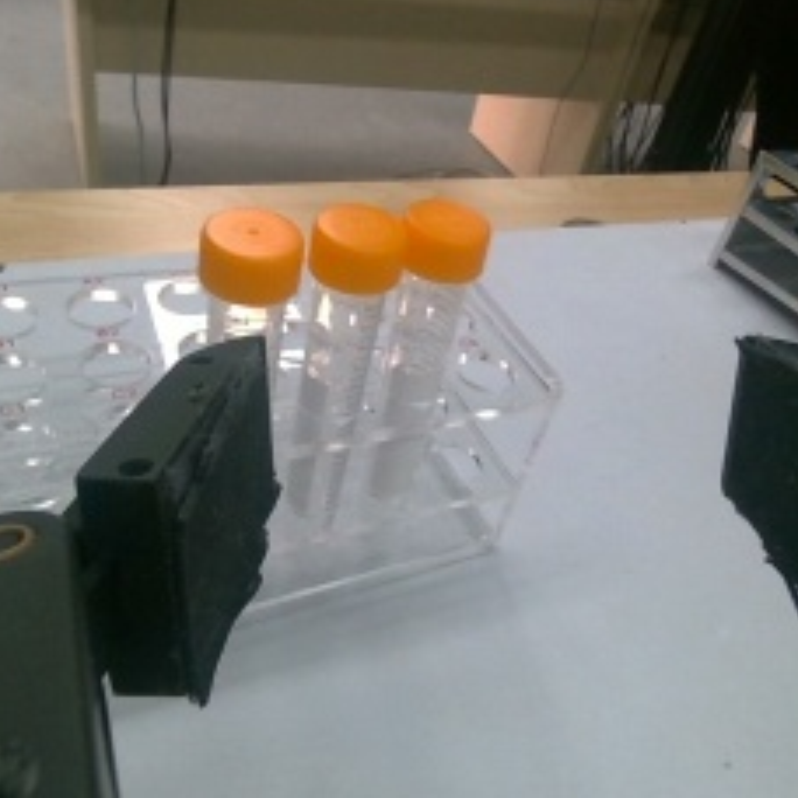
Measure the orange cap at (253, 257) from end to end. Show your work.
Actual size ≈ 2.0 cm
Edges: (201, 257), (302, 257)
Size in the image = 302 - 201 = 101 px
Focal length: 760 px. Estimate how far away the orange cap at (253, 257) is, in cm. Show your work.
Depth = focal length * actual size / size in the image = 760 * 2.0 / 101 = 15.0 cm
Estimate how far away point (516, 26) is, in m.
1.555
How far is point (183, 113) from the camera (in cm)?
207.1
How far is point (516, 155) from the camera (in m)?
2.148
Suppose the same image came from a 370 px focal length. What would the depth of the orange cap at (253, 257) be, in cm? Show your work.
Depth = focal length * actual size / size in the image = 370 * 2.0 / 101 = 7.3 cm
